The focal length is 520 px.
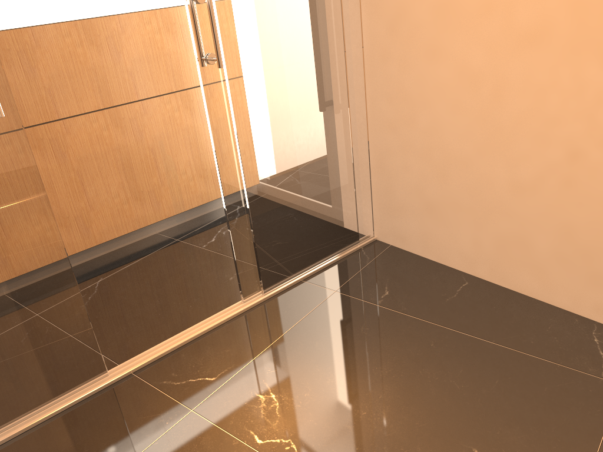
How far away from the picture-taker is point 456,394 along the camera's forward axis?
203 centimetres

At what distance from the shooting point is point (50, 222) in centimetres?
200

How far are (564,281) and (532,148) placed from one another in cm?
63

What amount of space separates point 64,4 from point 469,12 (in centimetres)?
218

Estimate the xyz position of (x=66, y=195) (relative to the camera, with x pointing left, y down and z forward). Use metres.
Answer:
(1.44, -0.19, 3.20)

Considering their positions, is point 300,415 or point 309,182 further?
point 309,182

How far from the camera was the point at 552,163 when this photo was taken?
222 centimetres

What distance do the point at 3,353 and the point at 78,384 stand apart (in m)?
0.36

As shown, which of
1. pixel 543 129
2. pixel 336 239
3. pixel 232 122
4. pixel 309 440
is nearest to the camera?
pixel 309 440

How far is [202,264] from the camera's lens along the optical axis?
10.6 feet

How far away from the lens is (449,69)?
8.01ft

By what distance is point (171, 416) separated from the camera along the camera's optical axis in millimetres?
2094

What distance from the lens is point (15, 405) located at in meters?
2.10

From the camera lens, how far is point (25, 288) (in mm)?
2001

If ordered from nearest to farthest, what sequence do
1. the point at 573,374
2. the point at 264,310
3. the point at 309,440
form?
the point at 309,440
the point at 573,374
the point at 264,310

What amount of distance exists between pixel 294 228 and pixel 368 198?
0.58 metres

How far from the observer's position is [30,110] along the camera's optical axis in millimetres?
2948

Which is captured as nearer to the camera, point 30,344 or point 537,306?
point 30,344

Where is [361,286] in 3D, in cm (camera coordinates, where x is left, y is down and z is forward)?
(-32, 32, 280)

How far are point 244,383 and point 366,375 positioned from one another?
0.52 meters

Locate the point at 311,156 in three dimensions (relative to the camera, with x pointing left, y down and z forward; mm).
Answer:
(-54, -367, 2743)

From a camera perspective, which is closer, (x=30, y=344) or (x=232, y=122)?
(x=30, y=344)

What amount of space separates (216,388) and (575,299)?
165cm
